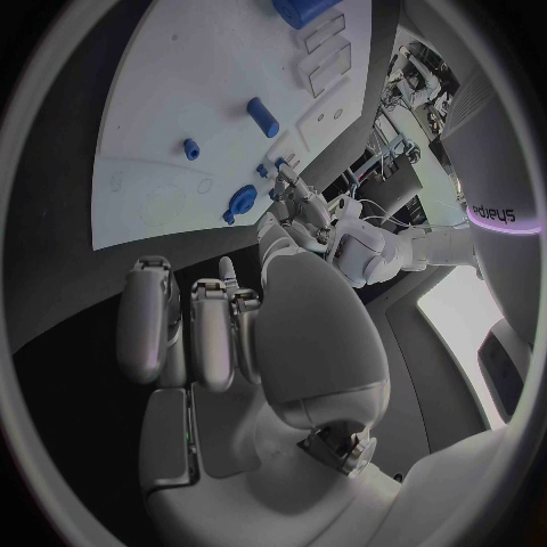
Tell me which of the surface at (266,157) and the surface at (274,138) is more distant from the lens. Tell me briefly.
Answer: The more distant is the surface at (266,157).
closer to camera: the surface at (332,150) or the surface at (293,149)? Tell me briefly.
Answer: The surface at (293,149) is in front.
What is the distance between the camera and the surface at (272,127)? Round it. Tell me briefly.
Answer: It's 0.12 m away.
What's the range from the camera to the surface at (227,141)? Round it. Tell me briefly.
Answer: 0.14 m.
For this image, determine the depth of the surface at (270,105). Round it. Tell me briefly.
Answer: It's 0.14 m away.
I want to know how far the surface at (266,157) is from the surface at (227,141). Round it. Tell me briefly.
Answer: 0.10 m
